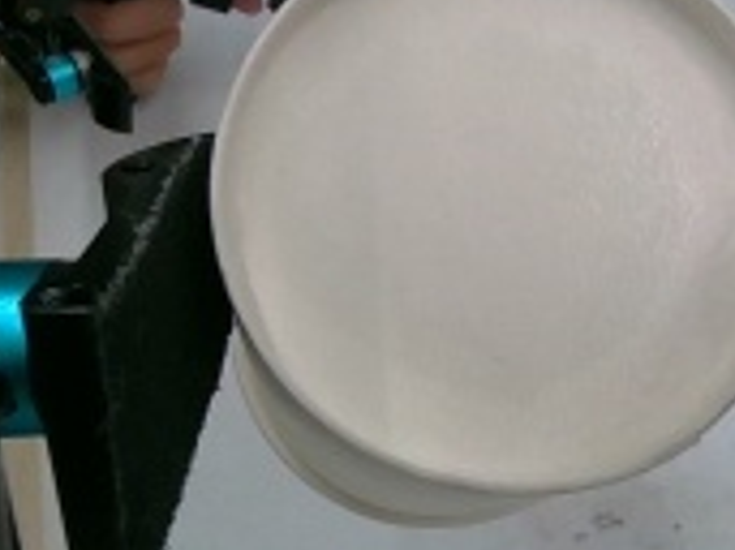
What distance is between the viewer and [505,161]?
96 mm

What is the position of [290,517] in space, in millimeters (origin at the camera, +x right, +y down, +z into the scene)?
(-23, 74, 288)

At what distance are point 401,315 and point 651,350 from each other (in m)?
0.025

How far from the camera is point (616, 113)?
0.096m

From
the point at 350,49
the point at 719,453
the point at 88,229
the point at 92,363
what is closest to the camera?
the point at 92,363

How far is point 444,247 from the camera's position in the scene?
0.094 meters

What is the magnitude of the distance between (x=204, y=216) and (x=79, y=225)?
0.308m

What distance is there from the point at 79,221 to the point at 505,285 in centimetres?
32.6

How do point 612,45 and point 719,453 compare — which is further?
point 719,453

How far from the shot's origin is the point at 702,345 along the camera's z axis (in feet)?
0.297

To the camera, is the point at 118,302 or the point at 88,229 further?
the point at 88,229

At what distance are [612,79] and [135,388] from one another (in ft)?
0.186

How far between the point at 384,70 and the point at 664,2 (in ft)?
0.100

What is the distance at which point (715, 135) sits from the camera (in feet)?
0.312

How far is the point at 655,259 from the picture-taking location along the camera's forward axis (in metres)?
0.093

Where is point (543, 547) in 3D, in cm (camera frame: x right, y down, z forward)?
(5.2, 8.1, 27.6)

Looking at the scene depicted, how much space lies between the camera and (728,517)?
0.279 metres

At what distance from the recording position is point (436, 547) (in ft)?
0.912

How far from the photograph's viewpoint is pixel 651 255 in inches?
3.68

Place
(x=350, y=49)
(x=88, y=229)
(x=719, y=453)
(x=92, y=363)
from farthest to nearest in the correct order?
(x=88, y=229), (x=719, y=453), (x=350, y=49), (x=92, y=363)

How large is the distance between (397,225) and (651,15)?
3.5 centimetres

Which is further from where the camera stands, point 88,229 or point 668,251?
point 88,229

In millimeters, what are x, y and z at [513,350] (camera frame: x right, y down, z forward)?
(15, 7, 92)
